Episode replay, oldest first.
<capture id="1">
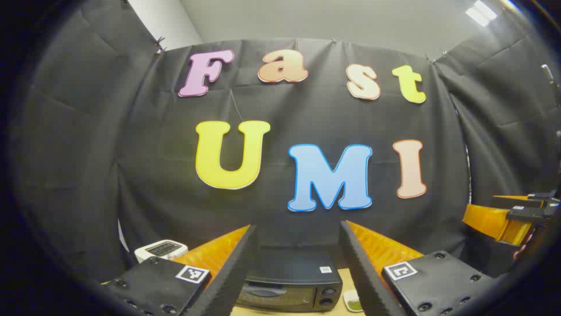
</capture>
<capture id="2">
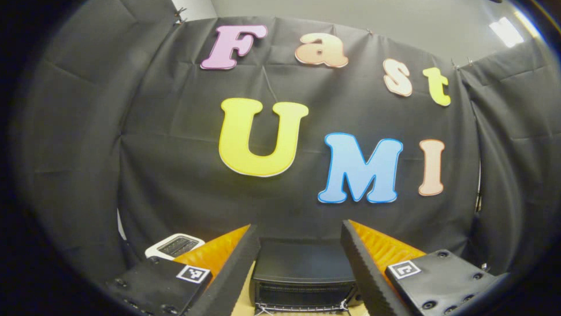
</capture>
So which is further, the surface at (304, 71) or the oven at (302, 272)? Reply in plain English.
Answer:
I'd go with the surface at (304, 71).
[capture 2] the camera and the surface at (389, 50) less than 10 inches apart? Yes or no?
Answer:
no
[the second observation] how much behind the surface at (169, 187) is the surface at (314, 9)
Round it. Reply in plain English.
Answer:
30 inches.
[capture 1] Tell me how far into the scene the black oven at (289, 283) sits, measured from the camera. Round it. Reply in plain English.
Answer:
About 15 inches from the camera.
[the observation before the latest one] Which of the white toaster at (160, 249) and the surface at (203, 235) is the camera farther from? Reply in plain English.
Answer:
It's the surface at (203, 235).
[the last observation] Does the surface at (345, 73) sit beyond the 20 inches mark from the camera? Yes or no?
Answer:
yes
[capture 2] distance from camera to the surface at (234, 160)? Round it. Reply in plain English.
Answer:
The depth is 27 inches.
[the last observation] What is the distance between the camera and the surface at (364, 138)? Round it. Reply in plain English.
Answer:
Close to 28 inches.
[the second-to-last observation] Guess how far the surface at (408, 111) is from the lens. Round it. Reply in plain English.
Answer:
30 inches or so.
